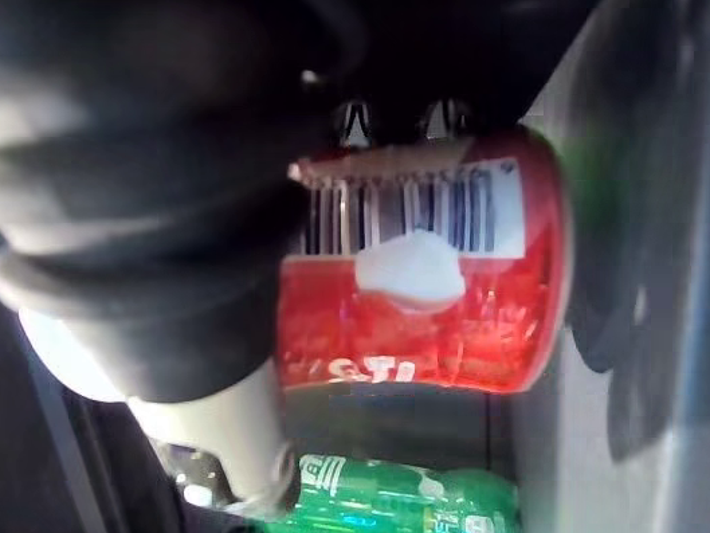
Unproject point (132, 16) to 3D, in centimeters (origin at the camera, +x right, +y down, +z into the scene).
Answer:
(-2.2, -2.4, 4.0)

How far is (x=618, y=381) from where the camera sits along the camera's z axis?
0.272 ft

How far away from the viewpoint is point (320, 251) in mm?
85

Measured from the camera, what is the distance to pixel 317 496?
27.2 centimetres

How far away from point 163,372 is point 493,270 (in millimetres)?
64

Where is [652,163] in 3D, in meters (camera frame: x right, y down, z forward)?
(0.044, -0.015, 0.066)

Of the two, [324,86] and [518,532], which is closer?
[324,86]

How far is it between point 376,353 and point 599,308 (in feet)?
0.160

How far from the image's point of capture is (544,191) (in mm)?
83

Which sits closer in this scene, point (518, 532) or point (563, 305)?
point (563, 305)

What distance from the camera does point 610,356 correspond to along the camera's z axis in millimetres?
87

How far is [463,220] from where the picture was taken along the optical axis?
8.3 cm

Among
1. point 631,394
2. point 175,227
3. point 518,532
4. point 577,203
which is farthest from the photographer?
point 518,532

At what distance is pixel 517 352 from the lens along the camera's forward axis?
85mm

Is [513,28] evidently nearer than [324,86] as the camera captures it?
No

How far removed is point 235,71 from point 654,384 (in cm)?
7.7

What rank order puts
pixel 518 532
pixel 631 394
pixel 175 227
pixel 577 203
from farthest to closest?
pixel 518 532 > pixel 577 203 > pixel 631 394 > pixel 175 227

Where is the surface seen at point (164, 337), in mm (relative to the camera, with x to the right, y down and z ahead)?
(-28, 11, 57)

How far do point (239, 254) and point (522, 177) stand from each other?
5.7cm

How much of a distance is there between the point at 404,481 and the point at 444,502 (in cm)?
2.8

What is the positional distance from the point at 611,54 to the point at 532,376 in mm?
62

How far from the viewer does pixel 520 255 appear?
0.082 metres

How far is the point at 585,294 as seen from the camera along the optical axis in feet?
0.328
